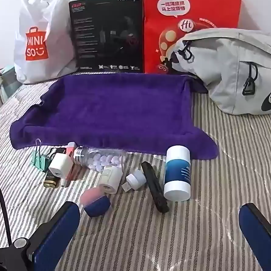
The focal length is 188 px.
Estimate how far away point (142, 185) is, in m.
0.272
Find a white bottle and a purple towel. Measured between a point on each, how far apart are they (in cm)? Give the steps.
White bottle: at (178, 174), depth ≈ 24.6 cm
Purple towel: at (113, 107), depth ≈ 38.9 cm
Gap across the image ≈ 17.5 cm
Depth gap = 38.9 - 24.6 = 14.3 cm
Total distance = √(gap across the image² + depth gap²) = √(17.5² + 14.3²) = 22.6 cm
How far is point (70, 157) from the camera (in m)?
0.267
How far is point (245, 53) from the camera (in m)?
0.294
